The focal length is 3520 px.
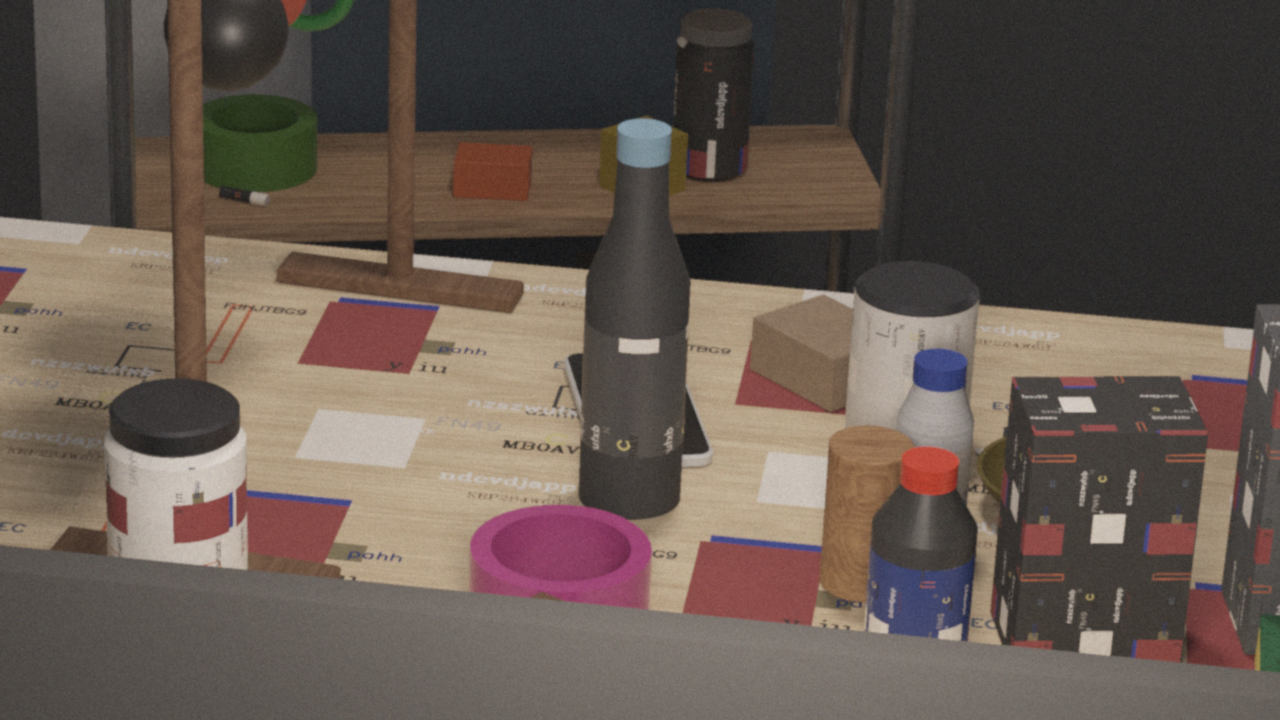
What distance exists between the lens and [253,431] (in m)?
2.119

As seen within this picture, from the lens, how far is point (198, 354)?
74.45 inches

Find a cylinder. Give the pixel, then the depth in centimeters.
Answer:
[856,502], 193.2 centimeters

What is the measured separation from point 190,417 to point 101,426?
0.985 ft

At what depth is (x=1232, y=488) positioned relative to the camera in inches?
82.69

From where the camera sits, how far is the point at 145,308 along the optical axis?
227.1cm

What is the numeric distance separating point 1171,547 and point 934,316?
0.818 feet

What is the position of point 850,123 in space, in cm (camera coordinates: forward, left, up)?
(319.8, -19.1, 21.5)

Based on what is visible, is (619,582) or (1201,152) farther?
(1201,152)

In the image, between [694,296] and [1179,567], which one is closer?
[1179,567]

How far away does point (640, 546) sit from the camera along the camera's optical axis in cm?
190.6

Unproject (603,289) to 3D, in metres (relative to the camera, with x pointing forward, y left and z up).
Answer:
(1.982, 0.021, 0.040)

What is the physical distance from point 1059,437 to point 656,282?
267 millimetres

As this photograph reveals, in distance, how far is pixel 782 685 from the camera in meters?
1.330

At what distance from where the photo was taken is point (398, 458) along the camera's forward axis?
2094mm

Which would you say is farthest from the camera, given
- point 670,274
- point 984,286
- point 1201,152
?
point 1201,152

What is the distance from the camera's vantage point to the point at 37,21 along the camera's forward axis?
3.944m

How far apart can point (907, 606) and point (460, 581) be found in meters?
0.266
